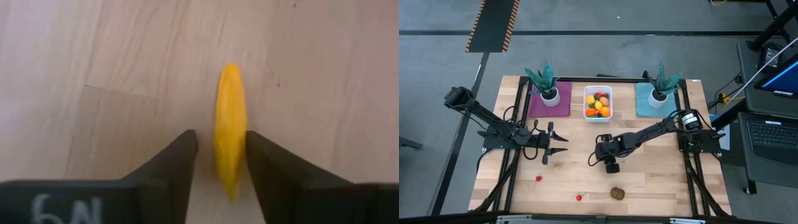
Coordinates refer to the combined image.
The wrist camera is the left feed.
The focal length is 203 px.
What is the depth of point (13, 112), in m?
0.098
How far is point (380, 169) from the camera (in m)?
0.110
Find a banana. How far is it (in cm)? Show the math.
Pixel: (230, 127)
Edge pixels: (227, 194), (233, 64)
Size in the image = √((233 - 227)² + (194 - 64)²) = 130 px
Real size ≈ 6.5 cm
Distance from the camera = focal length × real size / size in the image = 203 × 6.5 / 130 = 10.2 cm
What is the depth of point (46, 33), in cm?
10.2
